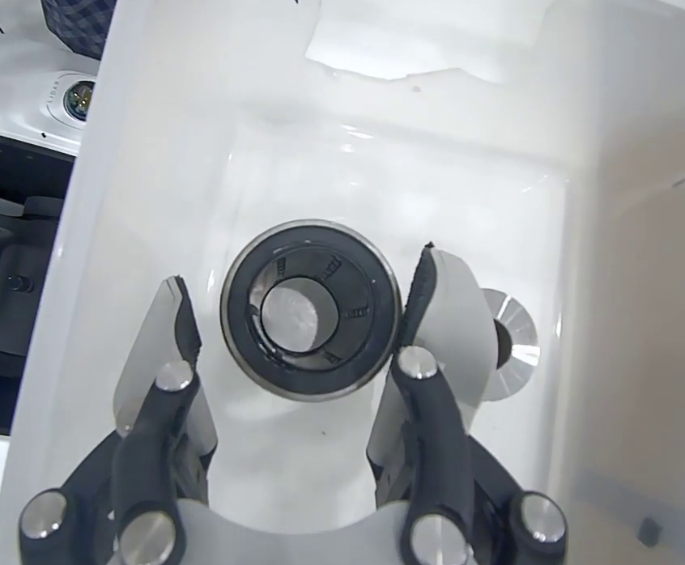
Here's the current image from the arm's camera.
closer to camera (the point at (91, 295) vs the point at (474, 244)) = the point at (91, 295)
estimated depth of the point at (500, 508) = 7.2 centimeters
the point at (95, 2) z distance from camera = 36.1 centimeters
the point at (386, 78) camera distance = 15.3 centimeters
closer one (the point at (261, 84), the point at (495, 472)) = the point at (495, 472)
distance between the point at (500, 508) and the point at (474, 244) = 13.5 centimeters
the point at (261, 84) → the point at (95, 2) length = 35.5 centimeters
